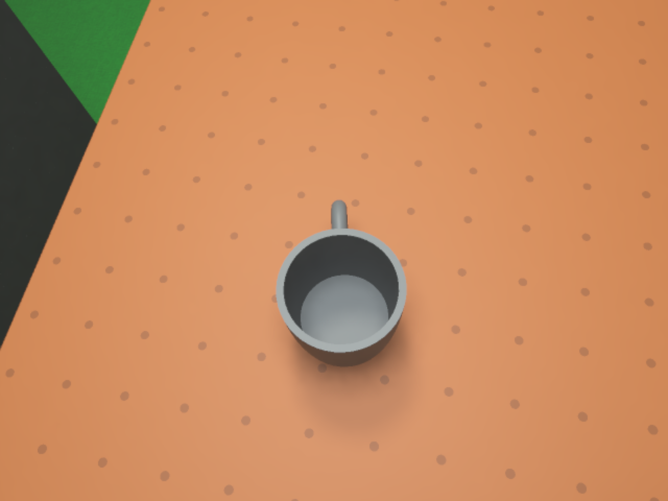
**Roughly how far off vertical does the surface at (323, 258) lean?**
3°.

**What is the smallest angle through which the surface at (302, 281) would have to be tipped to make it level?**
86°.

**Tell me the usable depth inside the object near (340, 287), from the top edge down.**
0.058 m.

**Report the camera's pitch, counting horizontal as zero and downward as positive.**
67°.

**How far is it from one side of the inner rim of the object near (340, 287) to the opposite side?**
0.065 m.

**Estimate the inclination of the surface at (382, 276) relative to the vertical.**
4°.

